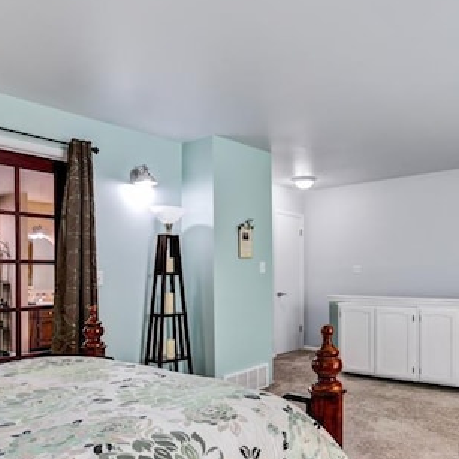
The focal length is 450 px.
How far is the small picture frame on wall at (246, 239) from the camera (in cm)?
439.5
